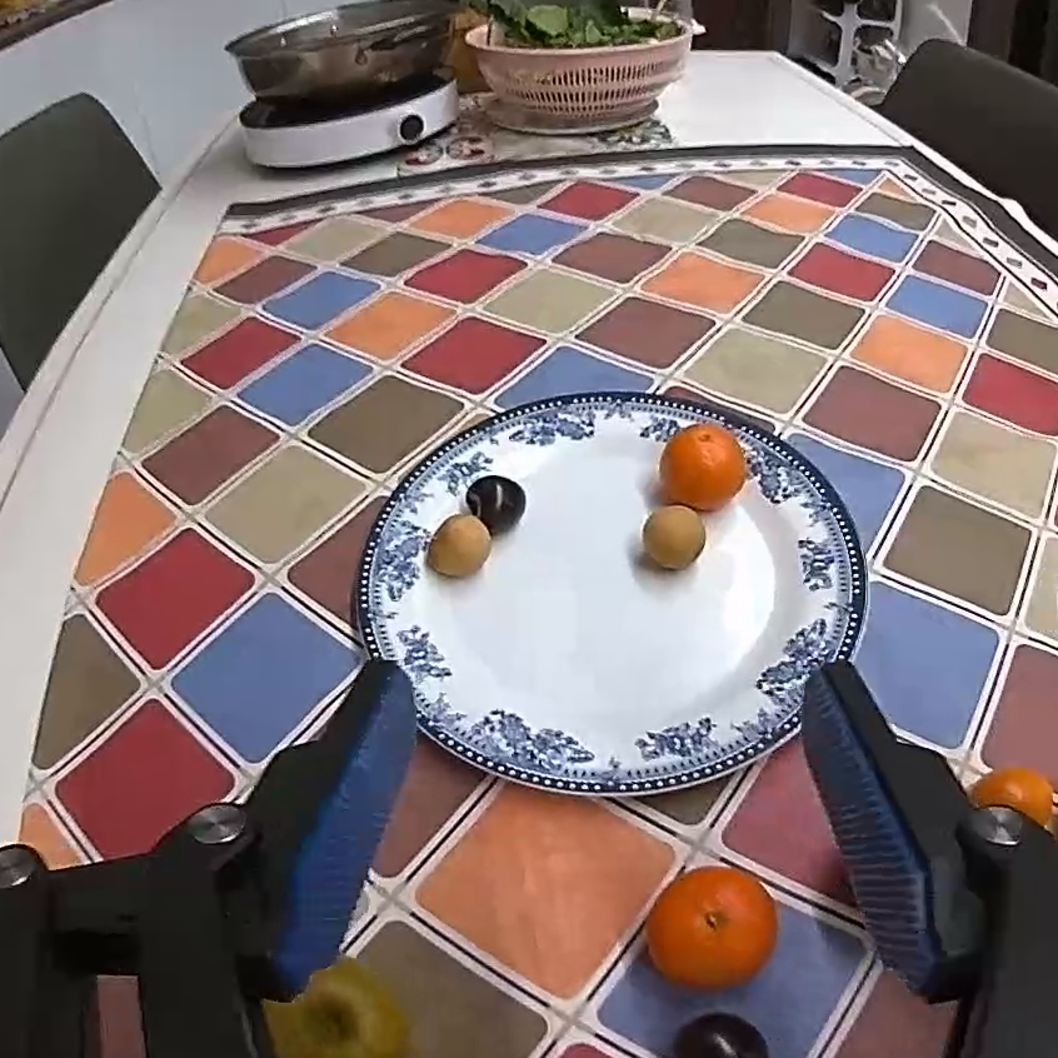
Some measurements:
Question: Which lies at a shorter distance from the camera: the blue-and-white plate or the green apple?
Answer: The green apple.

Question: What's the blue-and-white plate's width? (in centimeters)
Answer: 21.2 centimetres.

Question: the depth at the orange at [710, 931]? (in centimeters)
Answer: 19.6 centimetres.

